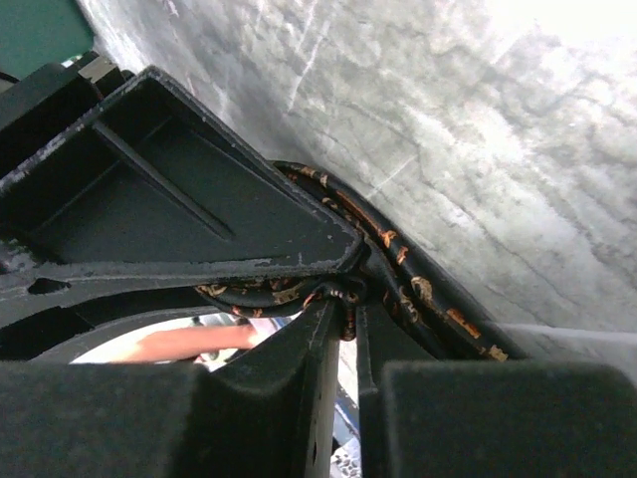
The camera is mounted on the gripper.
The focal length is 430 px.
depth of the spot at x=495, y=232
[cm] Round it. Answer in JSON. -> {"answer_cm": 8}
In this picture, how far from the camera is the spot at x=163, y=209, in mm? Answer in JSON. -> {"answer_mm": 127}
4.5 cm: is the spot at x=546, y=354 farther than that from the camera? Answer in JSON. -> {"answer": true}
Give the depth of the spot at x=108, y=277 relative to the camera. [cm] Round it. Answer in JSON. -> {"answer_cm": 12}
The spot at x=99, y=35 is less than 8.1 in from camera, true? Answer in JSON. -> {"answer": false}
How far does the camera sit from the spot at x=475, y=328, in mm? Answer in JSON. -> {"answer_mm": 99}
